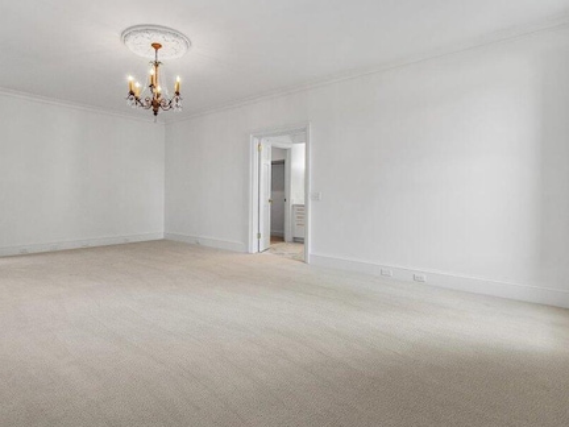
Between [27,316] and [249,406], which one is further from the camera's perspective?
[27,316]

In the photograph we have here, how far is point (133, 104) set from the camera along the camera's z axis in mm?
4529

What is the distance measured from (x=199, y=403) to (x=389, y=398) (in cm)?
112

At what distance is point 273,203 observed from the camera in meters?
10.2

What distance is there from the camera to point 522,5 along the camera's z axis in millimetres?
3991

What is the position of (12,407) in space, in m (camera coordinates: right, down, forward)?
(-1.52, 1.09, 1.92)

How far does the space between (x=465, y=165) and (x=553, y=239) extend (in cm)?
119

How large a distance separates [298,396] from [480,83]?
4.32 m

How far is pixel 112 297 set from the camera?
13.3 ft

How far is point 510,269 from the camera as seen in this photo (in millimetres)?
4735

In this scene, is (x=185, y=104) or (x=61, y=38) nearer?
(x=61, y=38)

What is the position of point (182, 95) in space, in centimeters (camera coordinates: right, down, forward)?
(-194, -222, 668)

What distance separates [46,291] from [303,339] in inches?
123

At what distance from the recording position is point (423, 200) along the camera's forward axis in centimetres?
530

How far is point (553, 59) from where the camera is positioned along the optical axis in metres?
4.41

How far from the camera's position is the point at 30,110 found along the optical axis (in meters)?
6.36

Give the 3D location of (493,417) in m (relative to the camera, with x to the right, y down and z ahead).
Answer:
(1.11, 1.10, 2.26)

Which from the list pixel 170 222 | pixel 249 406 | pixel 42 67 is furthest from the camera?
pixel 170 222

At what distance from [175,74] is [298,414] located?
16.7ft

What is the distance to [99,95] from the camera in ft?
21.3

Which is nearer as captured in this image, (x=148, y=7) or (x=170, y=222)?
(x=148, y=7)

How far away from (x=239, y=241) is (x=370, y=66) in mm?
4001

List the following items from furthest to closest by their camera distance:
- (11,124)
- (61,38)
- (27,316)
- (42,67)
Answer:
(11,124) → (42,67) → (61,38) → (27,316)
